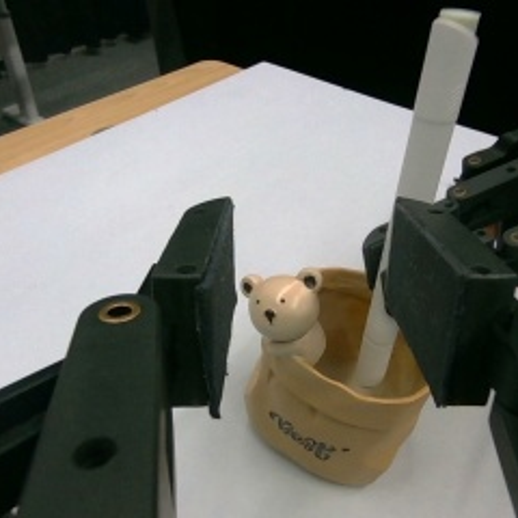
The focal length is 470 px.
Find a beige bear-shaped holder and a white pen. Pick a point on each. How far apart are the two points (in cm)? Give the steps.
Beige bear-shaped holder: pixel (335, 426), depth ~ 19.0 cm
White pen: pixel (428, 143), depth ~ 15.0 cm
Gap across the image ~ 10.8 cm
Depth gap = 19.0 - 15.0 = 4.0 cm
Total distance = sqrt(gap across the image**2 + depth gap**2) = sqrt(10.8**2 + 4.0**2) = 11.5 cm
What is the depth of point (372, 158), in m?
0.456
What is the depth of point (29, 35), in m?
2.020
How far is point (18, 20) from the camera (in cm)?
196.3
